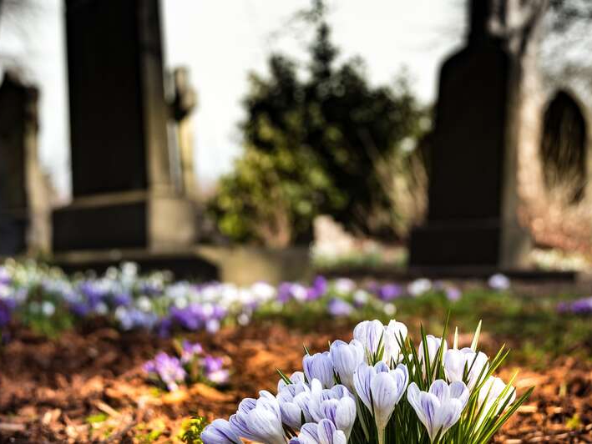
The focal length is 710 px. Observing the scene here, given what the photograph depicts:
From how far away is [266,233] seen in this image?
14.3m

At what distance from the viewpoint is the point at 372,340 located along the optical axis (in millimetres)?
1463

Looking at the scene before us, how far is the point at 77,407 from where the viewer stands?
2.31 m

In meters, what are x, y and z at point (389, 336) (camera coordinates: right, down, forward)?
(0.19, 0.24, 1.47)

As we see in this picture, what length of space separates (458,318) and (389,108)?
11838mm

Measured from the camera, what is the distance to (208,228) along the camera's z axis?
12556mm

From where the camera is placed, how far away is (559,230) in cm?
1296

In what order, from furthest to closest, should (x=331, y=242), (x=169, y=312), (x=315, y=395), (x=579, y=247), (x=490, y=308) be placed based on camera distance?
(x=331, y=242) > (x=579, y=247) > (x=490, y=308) > (x=169, y=312) > (x=315, y=395)

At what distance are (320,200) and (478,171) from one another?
6545 mm

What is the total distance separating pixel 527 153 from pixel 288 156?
15.3 ft

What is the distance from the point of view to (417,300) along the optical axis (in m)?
5.78

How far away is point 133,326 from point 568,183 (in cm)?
1175

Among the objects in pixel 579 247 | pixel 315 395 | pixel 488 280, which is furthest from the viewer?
pixel 579 247

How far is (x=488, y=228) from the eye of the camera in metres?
9.26

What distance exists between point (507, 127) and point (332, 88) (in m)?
7.75

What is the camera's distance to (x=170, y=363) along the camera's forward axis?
2.47m

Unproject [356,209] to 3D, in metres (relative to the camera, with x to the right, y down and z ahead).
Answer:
(1.37, -0.27, 16.09)

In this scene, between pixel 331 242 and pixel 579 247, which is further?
pixel 331 242

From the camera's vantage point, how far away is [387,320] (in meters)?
4.45

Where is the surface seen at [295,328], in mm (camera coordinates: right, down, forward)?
(-5, 659, 4422)

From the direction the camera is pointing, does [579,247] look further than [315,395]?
Yes

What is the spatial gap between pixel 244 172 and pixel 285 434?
43.1 ft

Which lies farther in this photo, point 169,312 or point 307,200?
point 307,200
